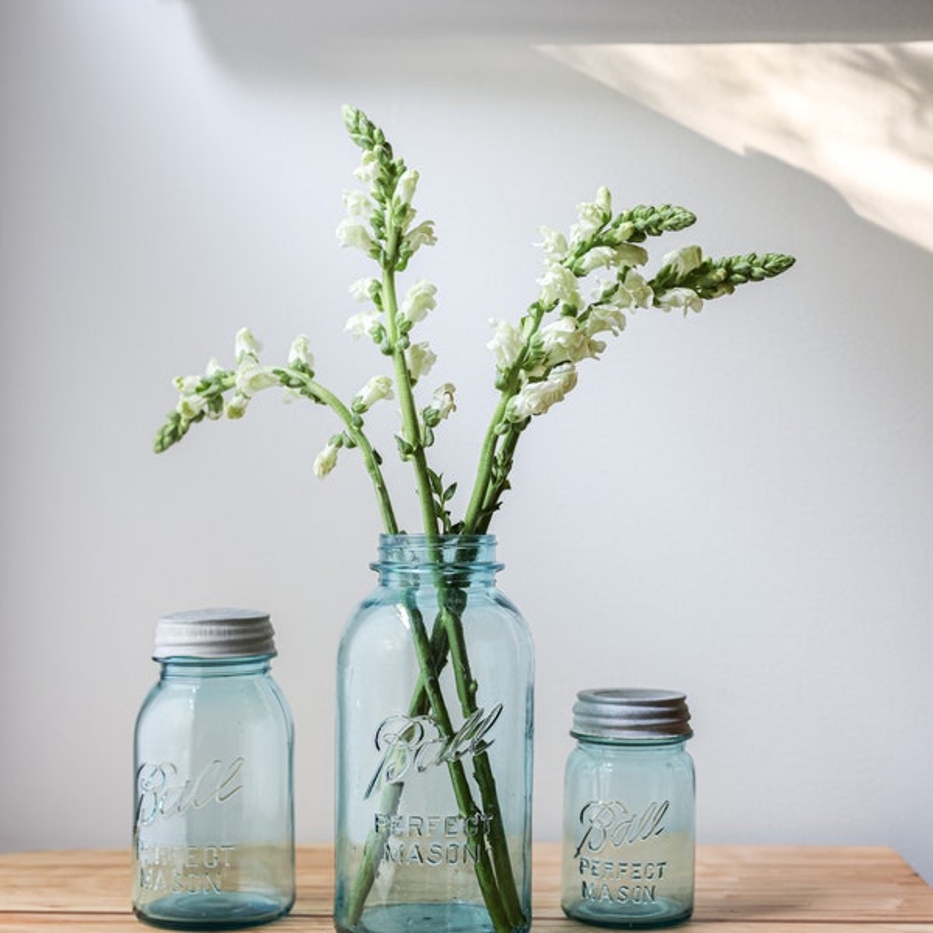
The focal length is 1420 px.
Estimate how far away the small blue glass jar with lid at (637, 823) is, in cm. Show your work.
Opposite edges: (632, 688), (626, 928)
Physical size ≈ 20.6 cm
Size in pixels = √((632 - 626)² + (928 - 688)²) = 240 px
Distance from the camera = focal length · physical size / size in pixels = 1420 · 20.6 / 240 = 121.9 cm
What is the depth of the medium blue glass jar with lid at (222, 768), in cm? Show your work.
Opposite edges: (214, 609), (212, 929)
Physical size ≈ 27.3 cm
Size in pixels = √((214 - 212)² + (929 - 609)²) = 320 px
Distance from the camera = focal length · physical size / size in pixels = 1420 · 27.3 / 320 = 121.1 cm
